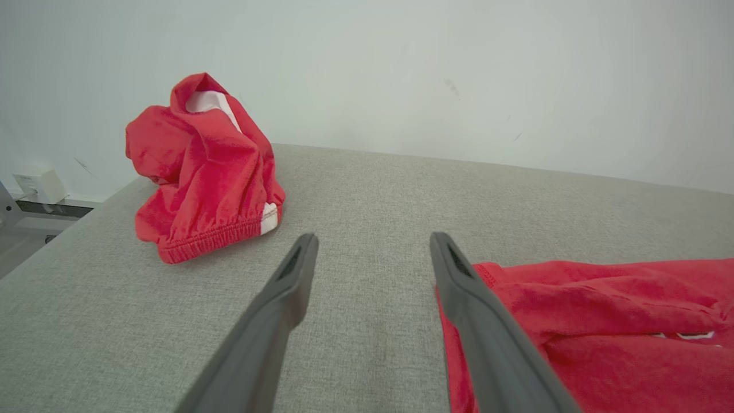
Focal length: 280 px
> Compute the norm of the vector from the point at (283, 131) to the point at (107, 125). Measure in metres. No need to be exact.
Approximately 0.43 metres.
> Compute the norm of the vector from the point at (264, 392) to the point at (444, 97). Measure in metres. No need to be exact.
Approximately 0.60 metres.
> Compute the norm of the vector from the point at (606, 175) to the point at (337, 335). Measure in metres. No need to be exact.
Approximately 0.75 metres.
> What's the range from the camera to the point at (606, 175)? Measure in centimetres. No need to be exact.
Approximately 64 centimetres.
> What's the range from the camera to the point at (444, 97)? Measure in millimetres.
Approximately 571 millimetres.
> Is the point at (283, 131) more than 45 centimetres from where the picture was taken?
Yes.
